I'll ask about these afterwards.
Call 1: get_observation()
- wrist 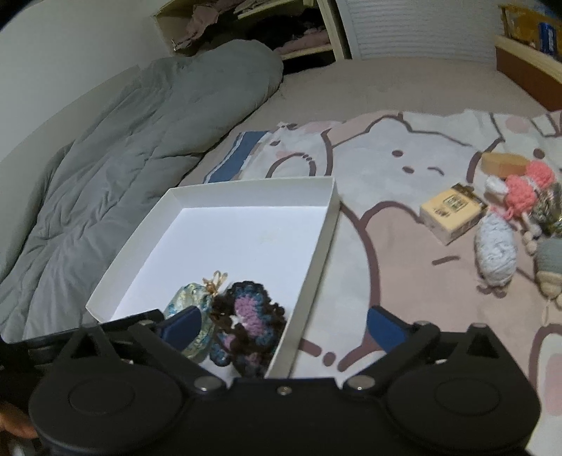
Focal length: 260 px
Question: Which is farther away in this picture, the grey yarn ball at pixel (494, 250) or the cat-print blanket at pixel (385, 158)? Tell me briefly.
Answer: That would be the cat-print blanket.

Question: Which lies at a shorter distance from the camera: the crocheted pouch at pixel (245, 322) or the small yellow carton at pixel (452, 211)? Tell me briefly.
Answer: The crocheted pouch is nearer.

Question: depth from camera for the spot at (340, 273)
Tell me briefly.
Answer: 0.284 m, roughly.

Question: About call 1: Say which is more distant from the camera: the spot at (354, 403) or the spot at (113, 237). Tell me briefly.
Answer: The spot at (113, 237) is more distant.

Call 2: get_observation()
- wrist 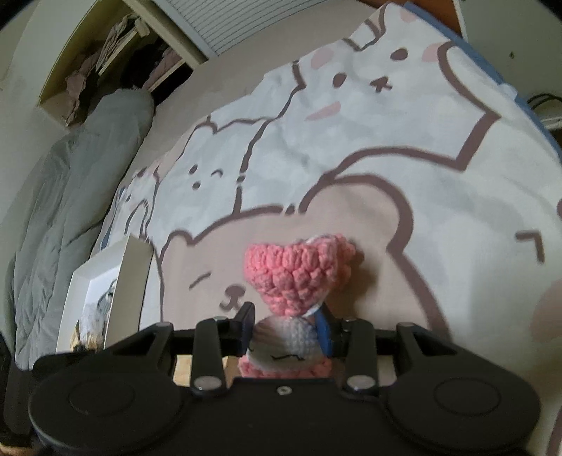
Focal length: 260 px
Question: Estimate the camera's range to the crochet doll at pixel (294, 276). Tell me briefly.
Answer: About 0.121 m.

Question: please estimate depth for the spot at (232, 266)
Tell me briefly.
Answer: I'd say 0.255 m.

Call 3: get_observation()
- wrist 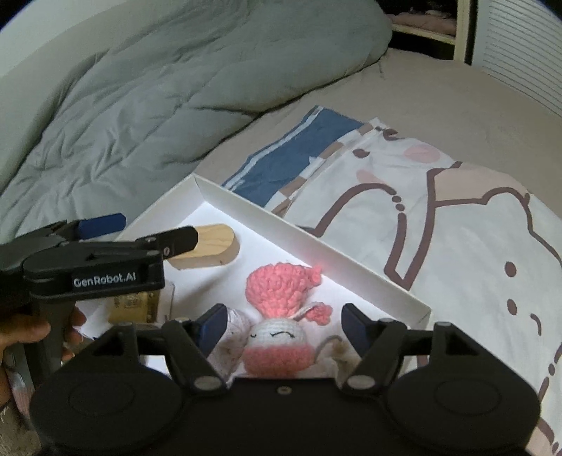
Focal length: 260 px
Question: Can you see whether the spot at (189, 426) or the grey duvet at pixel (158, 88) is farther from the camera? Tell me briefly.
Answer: The grey duvet at pixel (158, 88) sits farther back.

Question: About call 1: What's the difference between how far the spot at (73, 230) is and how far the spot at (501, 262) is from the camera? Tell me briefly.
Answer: Depth difference is 0.225 m.

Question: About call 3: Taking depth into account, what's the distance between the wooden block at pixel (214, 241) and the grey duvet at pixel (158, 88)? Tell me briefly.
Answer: Around 0.315 m, point to point.

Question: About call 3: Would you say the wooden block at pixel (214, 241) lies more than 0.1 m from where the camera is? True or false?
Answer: True.

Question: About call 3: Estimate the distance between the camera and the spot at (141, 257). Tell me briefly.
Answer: It's about 0.114 m away.

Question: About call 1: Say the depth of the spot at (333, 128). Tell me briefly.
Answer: 0.489 m from the camera.

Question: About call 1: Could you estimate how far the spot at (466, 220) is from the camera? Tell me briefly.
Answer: Looks like 0.239 m.

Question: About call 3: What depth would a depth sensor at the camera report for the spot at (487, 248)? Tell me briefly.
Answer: About 0.237 m from the camera.

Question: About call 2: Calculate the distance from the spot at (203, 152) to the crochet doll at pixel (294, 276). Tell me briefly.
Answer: I'd say 0.365 m.

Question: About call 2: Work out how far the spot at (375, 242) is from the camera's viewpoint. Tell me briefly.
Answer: That's 0.182 m.

